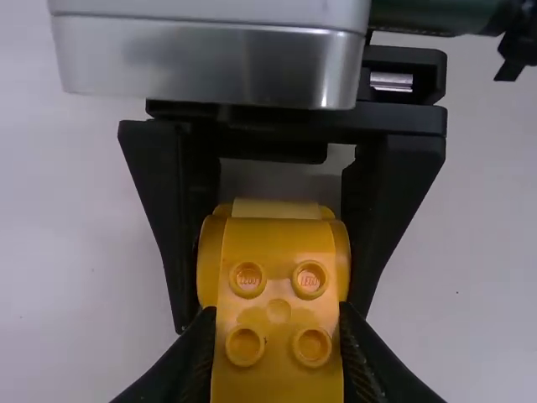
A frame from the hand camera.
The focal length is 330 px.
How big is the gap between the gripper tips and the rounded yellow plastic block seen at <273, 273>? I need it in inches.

0.7 in

